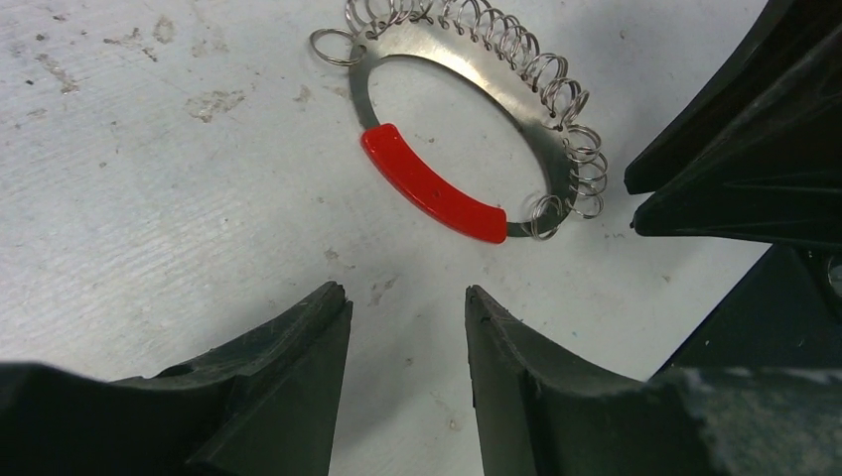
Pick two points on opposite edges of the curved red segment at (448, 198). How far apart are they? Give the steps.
True span ≈ 8.2 cm
Edge pixels: (363, 133), (502, 240)
Span in pixels = √((502 - 363)² + (240 - 133)²) = 175 px
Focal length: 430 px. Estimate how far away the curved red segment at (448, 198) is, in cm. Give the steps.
Depth = focal length × true span / span in pixels = 430 × 8.2 / 175 = 20.1 cm
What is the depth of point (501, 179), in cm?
21.5
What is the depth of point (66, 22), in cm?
15.0
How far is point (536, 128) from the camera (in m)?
0.227
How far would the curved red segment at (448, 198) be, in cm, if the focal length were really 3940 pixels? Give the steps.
Depth = focal length × true span / span in pixels = 3940 × 8.2 / 175 = 184.6 cm
